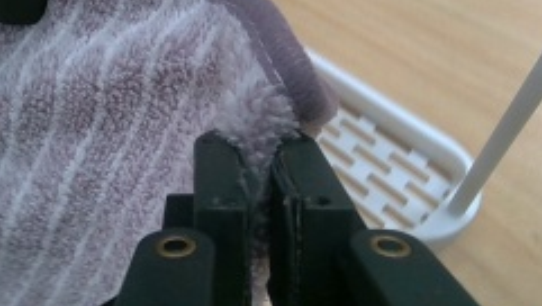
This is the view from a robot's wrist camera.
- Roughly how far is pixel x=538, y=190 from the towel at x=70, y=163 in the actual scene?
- approx. 0.218 m
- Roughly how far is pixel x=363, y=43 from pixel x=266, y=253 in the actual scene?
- approx. 0.244 m
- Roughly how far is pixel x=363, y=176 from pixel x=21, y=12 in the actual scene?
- approx. 0.173 m
